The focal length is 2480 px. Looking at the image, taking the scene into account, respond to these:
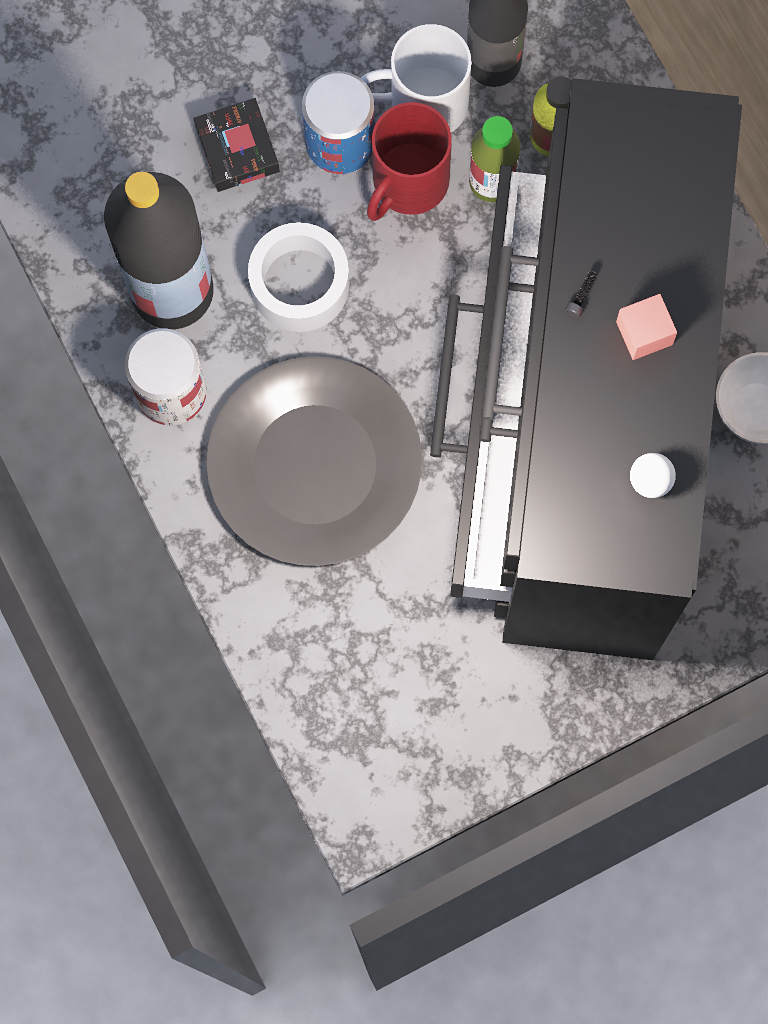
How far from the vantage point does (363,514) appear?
254.4 centimetres

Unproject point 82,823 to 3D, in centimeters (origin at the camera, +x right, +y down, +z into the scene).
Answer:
(-39.1, 40.4, 321.7)

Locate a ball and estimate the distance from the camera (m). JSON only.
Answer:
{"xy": [652, 475], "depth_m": 2.164}

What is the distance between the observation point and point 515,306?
2.494 metres

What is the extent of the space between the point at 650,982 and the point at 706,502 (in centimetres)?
86.6

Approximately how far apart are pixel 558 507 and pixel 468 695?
371 millimetres

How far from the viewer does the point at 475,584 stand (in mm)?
2381

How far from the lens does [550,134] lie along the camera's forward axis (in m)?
2.574

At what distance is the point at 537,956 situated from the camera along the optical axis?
10.417 feet

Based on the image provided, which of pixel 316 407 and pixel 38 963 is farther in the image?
pixel 38 963

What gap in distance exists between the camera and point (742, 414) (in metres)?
2.568

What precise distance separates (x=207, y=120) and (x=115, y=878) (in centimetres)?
107.2

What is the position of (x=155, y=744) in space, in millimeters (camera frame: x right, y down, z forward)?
(-298, 303, 3238)

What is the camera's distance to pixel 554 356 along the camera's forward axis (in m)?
2.229

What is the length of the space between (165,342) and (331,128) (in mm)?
280

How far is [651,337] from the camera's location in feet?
7.191

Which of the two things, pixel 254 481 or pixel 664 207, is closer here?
pixel 664 207

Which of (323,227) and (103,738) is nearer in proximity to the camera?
(103,738)

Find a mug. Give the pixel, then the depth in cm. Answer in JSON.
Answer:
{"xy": [409, 160], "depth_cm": 263.1}
